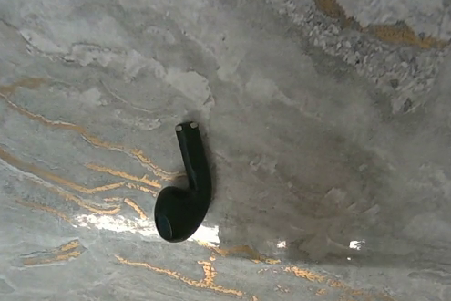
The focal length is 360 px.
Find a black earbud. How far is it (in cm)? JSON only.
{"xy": [180, 209], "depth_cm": 10.0}
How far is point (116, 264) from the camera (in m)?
0.117
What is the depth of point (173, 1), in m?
0.088
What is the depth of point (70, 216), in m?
0.112
